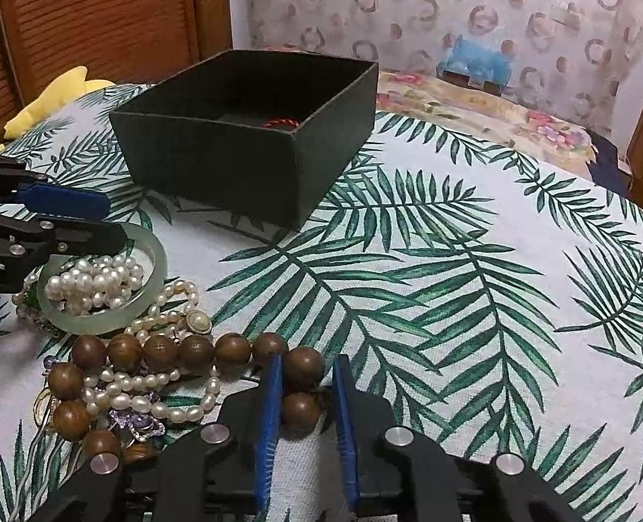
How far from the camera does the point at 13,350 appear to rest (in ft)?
0.425

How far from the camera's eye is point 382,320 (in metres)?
0.149

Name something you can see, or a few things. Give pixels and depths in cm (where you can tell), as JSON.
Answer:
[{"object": "round table", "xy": [426, 263], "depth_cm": 17.2}, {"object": "yellow plush toy", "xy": [46, 98], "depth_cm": 50.8}, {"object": "black box", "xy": [221, 157], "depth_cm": 16.8}, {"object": "pale jade bangle", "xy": [158, 263]}, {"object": "brown wooden bead bracelet", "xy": [161, 350]}]

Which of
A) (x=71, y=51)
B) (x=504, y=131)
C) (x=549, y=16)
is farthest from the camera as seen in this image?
(x=549, y=16)

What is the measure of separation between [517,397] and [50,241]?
0.209 m

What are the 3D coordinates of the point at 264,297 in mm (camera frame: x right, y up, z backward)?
(-25, -16, -157)

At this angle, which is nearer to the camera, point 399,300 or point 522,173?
point 399,300

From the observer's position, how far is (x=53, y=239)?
0.129m

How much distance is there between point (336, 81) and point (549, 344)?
0.215 metres

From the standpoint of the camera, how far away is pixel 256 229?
187mm

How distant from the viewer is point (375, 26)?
1688 mm

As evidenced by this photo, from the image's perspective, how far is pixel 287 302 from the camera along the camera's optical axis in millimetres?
156

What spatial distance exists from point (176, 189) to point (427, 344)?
0.537 feet

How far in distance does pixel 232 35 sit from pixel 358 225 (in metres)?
2.404

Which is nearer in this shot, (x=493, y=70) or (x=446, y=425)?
(x=446, y=425)

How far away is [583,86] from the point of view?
1.352 meters

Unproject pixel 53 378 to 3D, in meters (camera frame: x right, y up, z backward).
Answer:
(-0.092, -0.039, -0.094)

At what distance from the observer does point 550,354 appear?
0.135 metres
